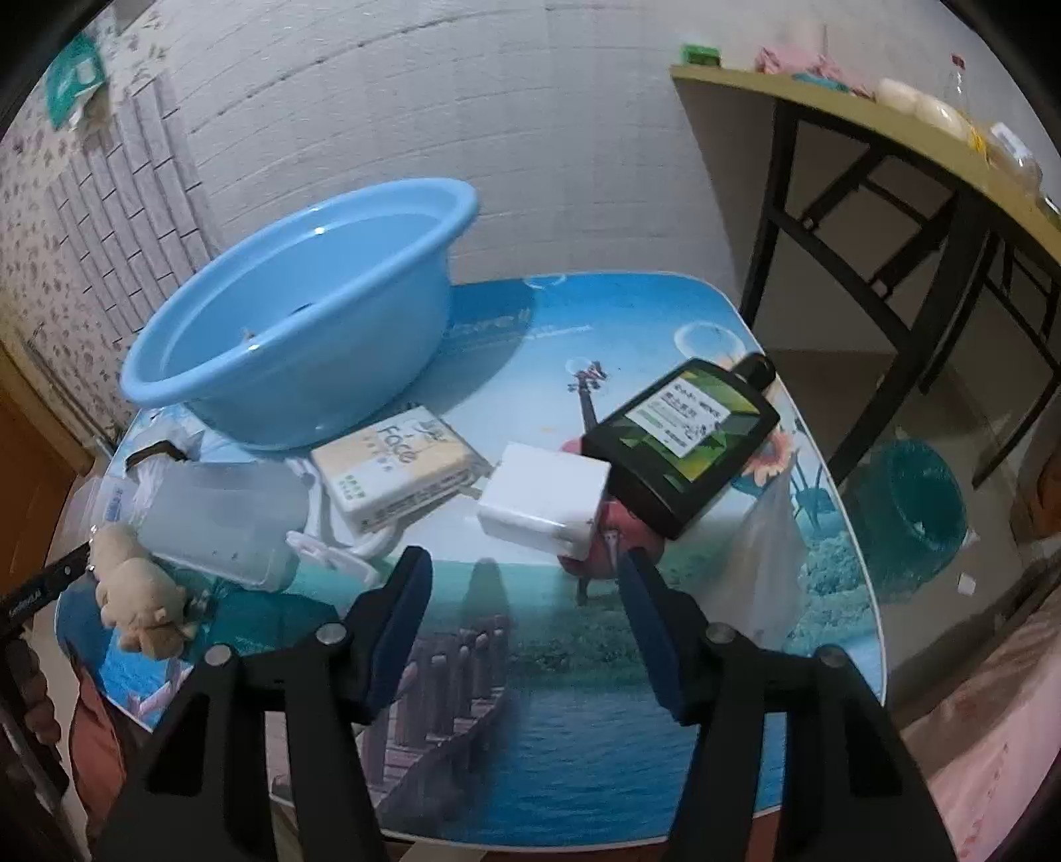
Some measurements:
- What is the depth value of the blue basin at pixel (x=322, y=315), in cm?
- 13.2cm
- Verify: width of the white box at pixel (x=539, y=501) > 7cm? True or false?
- false
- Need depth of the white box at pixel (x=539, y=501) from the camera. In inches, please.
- 6.2in
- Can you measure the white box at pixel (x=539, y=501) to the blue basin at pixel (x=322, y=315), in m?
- 0.109m
